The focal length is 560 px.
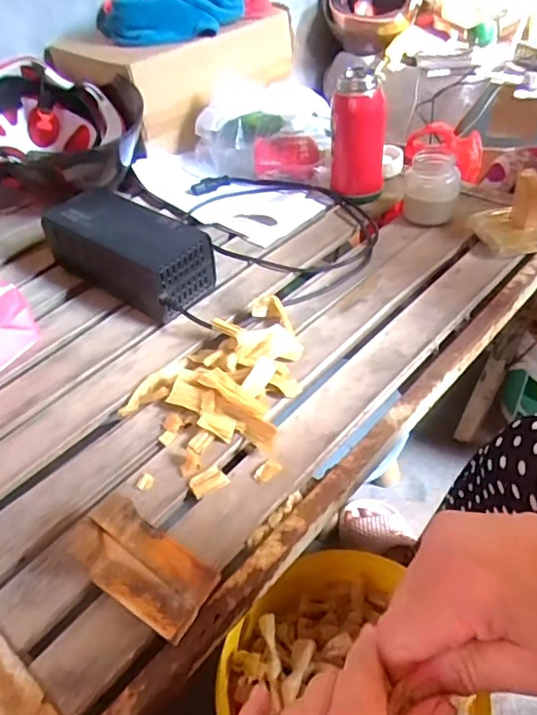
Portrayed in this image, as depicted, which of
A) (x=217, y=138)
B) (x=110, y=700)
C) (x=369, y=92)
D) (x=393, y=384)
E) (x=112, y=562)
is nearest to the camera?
(x=110, y=700)

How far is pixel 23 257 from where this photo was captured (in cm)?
80.8

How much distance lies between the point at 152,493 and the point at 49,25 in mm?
928

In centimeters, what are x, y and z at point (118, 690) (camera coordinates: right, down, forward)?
(-11.2, 24.9, 41.5)

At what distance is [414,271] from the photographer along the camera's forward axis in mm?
756

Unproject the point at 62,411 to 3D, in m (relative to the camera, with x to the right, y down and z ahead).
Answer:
(-0.226, 0.059, 0.609)

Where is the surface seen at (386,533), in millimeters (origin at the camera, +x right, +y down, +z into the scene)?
(173, 258, 812)

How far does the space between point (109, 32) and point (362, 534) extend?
37.45 inches

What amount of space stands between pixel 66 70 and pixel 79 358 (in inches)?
21.17

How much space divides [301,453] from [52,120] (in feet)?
2.411

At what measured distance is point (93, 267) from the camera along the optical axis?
73.6 cm

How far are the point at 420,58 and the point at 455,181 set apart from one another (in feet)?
2.290

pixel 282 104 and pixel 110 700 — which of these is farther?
pixel 282 104

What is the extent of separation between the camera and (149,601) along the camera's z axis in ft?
1.453

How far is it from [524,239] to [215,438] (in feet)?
1.633

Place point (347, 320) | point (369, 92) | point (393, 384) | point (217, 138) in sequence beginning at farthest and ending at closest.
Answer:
point (217, 138) > point (369, 92) > point (347, 320) > point (393, 384)

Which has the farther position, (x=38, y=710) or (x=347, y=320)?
(x=347, y=320)

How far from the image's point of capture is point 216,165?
0.905 meters

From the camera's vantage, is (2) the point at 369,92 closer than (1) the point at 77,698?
No

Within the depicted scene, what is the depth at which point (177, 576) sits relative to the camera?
0.455m

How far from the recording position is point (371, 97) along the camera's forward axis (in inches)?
29.63

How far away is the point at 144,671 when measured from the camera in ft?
1.390

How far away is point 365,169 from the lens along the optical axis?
0.890m
